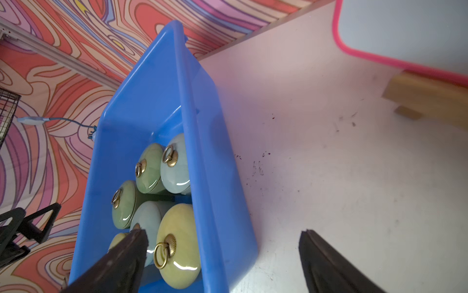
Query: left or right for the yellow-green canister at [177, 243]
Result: left
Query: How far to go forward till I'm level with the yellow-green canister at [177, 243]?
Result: around 5 centimetres
